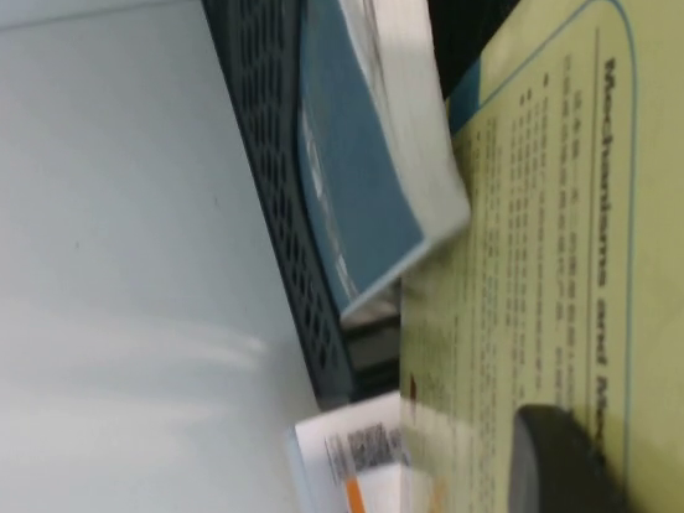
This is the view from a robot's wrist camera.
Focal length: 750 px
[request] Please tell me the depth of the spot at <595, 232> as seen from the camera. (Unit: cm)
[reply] about 10.5 cm
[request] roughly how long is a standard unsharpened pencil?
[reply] about 19 cm, or 7.5 inches
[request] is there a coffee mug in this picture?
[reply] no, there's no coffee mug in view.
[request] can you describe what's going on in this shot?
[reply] it's a tilted, slightly blurry close-up of a dark perforated holder with a thick blue and white item in it, next to a large yellowish printed surface. a pale, shiny surface fills the left side, and a white item with a bit of orange sits at the bottom. part of a dark, blurry object pokes in near the lower right.
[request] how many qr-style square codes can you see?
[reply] there's one, printed on a white item near the bottom.
